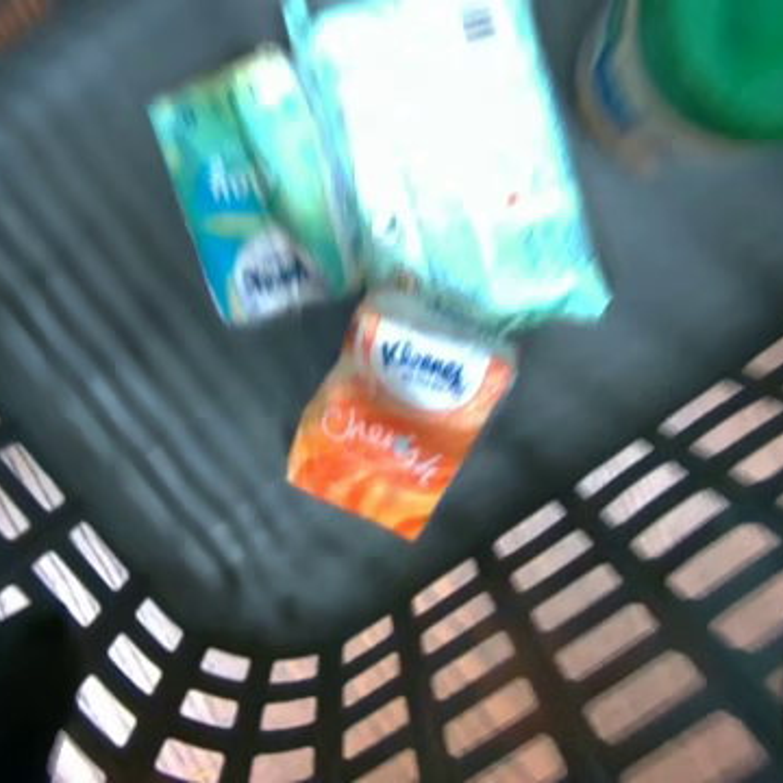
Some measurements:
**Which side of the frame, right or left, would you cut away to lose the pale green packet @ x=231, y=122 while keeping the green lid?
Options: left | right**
left

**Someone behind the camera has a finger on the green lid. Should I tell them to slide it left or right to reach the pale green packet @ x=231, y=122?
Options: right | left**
left

